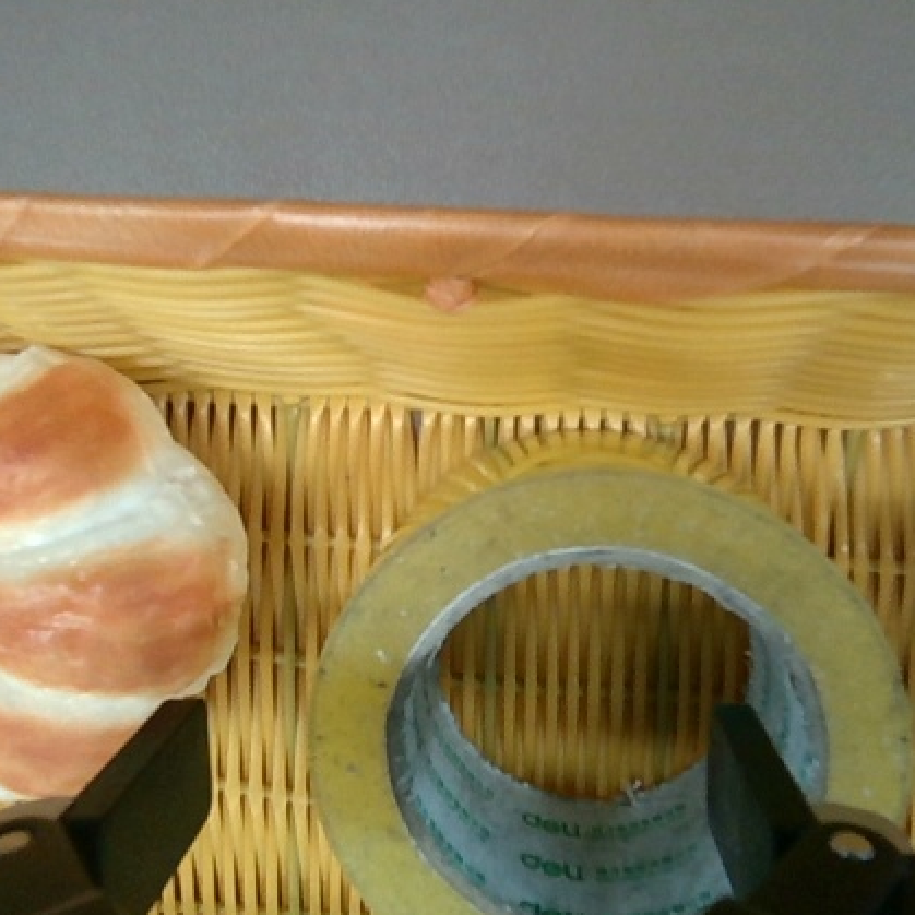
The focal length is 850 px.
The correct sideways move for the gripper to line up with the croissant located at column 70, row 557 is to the left.
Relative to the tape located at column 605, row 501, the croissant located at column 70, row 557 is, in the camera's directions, 99 mm left, 11 mm down and 6 mm forward.
